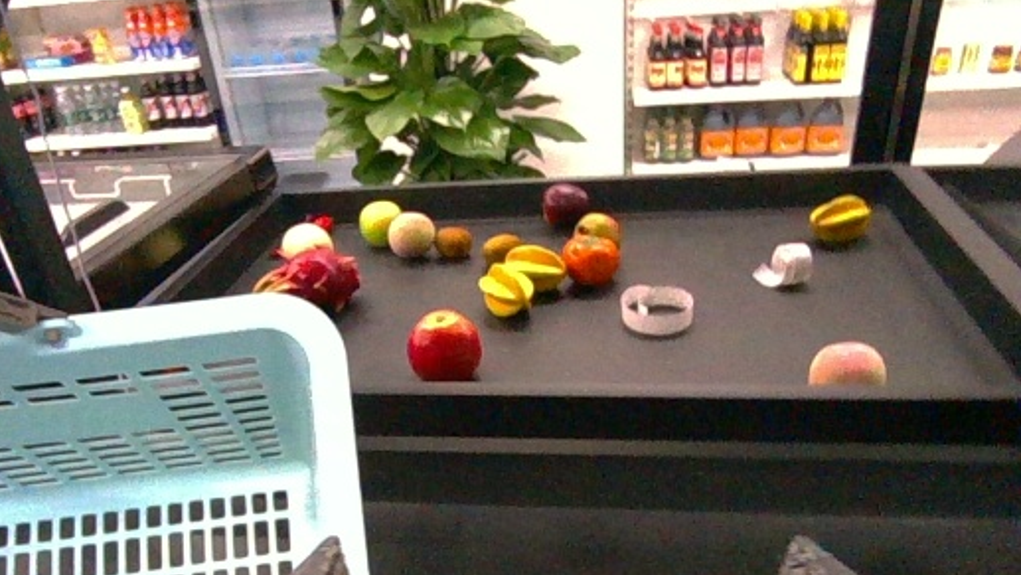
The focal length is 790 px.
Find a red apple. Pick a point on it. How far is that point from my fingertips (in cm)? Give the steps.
Where the fingertips would meet: at (548, 557), depth ~ 10.0 cm
Red apple: at (443, 344), depth ~ 98.2 cm
Forward = object depth - fingertip depth = 98.2 - 10.0 = 88.2 cm
Right of the fingertips ~ -6.2 cm
Down from the fingertips ~ -6.8 cm
Distance = sqrt(forward**2 + right**2 + down**2) = sqrt(88.2**2 + (-6.2)**2 + (-6.8)**2) = 88.7 cm
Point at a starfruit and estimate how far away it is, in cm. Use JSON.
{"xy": [840, 216], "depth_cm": 124.1}
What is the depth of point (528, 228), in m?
1.451
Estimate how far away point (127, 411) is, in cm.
40.7
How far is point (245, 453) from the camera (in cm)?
47.5
